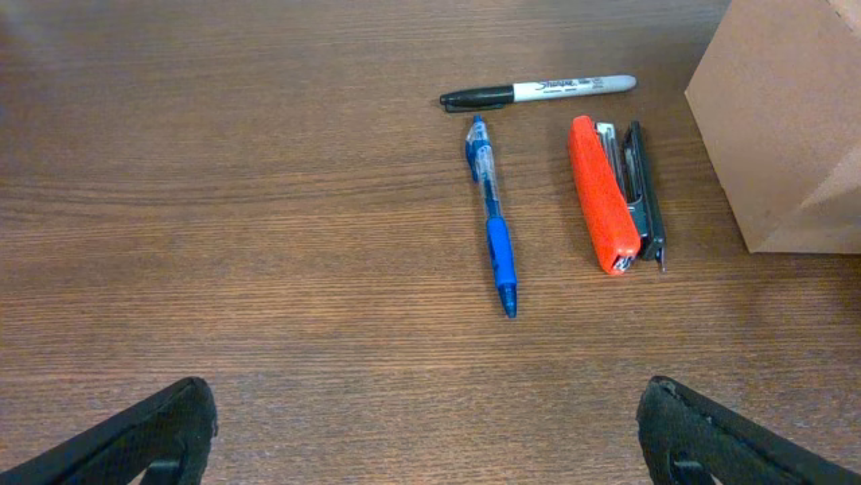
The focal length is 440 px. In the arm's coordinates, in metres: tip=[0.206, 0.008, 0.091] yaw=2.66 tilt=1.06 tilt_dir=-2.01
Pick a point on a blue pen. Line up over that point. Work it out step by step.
Blue pen: at (479, 152)
Going straight down, the gripper lands at: (444, 468)
Offset right in the picture: about 0.023 m
Offset up in the picture: about 0.174 m
Picture right, in the arm's axes = (cos(yaw), sin(yaw)) = (cos(2.66), sin(2.66)) = (-0.886, 0.463)
Picture up, in the arm's axes = (-sin(yaw), cos(yaw)) = (-0.463, -0.886)
Move = offset right * picture right + offset up * picture up = 0.023 * (-0.886, 0.463) + 0.174 * (-0.463, -0.886) = (-0.101, -0.144) m
New position = tip + move = (0.206, 0.008) + (-0.101, -0.144) = (0.105, -0.136) m
Distance to move = sqrt((-0.101)^2 + (-0.144)^2) = 0.176 m
Lined up already (within 0.02 m)? 0.176 >= 0.02, so no
